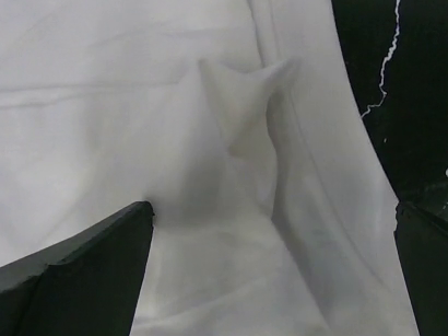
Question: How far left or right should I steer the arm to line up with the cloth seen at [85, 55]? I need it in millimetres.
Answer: 77 to the left

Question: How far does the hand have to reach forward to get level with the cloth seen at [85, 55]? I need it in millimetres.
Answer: 66

